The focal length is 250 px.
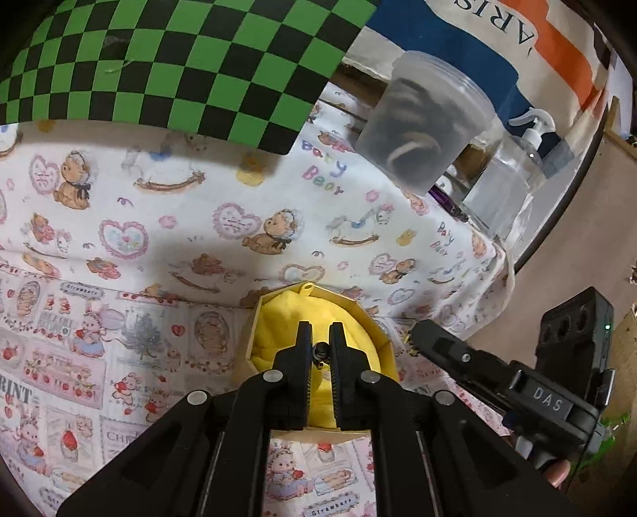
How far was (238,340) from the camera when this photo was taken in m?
0.175

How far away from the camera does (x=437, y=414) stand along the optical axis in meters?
0.059

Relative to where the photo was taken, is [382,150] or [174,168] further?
[382,150]

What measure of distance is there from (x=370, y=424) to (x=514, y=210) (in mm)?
337

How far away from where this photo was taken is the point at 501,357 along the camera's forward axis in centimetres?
30.2

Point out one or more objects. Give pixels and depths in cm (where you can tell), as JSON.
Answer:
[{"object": "small gold hexagonal box", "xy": [255, 318], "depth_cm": 14.7}, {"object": "clear pump bottle", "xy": [514, 171]}]

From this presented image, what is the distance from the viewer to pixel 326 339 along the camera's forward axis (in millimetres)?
187

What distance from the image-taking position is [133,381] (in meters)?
0.110

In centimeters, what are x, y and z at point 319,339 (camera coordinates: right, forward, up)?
(0.2, 18.4, -5.8)

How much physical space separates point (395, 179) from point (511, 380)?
0.151m

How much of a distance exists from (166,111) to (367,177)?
0.117 metres

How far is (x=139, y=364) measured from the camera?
0.121 metres

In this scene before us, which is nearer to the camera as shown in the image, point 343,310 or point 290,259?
point 290,259

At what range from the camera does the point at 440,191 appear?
0.729 ft

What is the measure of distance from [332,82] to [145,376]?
0.929 ft

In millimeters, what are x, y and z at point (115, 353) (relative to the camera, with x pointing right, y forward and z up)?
(-135, 115, -59)

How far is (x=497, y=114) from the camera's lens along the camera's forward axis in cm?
18.4

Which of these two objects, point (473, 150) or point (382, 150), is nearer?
point (382, 150)
